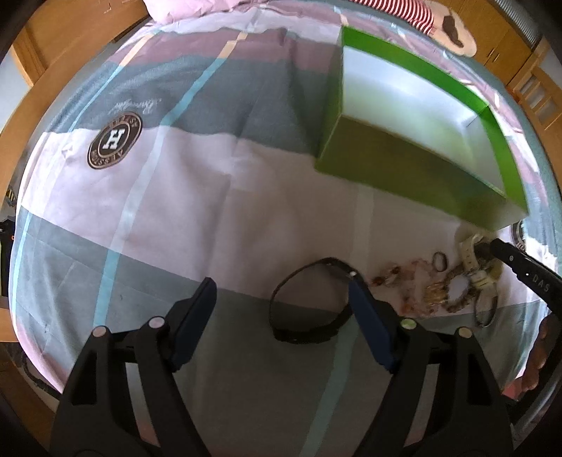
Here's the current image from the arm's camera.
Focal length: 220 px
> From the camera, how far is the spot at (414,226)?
Maybe 17.9cm.
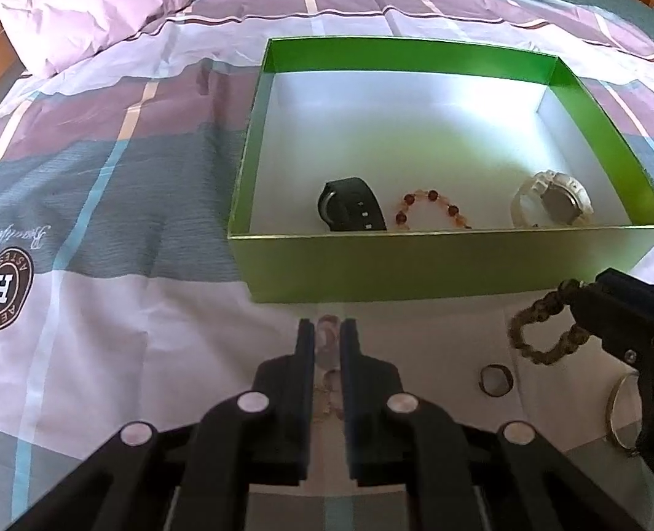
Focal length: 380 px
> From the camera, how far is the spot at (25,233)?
Maybe 25.9cm.
